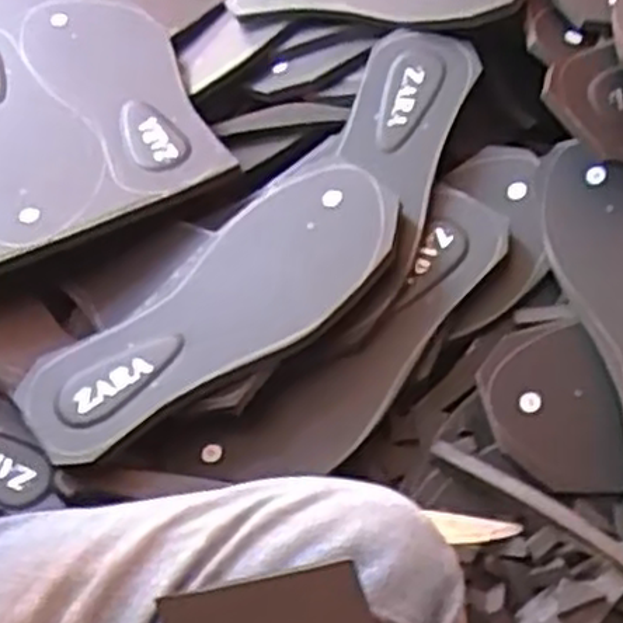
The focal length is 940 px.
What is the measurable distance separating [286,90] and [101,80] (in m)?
0.145

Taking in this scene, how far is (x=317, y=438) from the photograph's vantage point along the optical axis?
1.906 ft

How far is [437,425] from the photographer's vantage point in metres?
0.573

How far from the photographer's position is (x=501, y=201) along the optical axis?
23.70 inches

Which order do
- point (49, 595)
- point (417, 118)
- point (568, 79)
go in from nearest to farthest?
1. point (49, 595)
2. point (568, 79)
3. point (417, 118)

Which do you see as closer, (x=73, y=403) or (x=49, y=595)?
(x=49, y=595)

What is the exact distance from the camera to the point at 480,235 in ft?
1.917

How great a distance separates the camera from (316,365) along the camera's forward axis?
566 millimetres

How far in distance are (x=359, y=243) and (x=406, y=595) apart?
221 millimetres

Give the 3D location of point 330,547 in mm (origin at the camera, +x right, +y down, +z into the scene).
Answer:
(8, 101, 411)

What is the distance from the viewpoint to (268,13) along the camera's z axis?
72.2cm

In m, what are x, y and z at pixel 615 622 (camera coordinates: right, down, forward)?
(0.161, 0.165, 0.506)

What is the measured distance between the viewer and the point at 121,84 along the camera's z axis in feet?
2.302

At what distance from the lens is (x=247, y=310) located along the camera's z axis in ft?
1.832

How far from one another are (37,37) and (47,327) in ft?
0.898

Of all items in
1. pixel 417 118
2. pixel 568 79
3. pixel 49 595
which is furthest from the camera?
pixel 417 118

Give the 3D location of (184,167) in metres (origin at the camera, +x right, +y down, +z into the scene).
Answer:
(-0.085, -0.097, 0.632)

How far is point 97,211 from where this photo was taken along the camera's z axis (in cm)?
60.8

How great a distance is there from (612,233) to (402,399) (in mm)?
165

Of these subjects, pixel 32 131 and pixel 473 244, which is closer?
pixel 473 244

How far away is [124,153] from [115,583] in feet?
1.091

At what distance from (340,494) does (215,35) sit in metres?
0.437

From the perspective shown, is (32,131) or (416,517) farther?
(32,131)
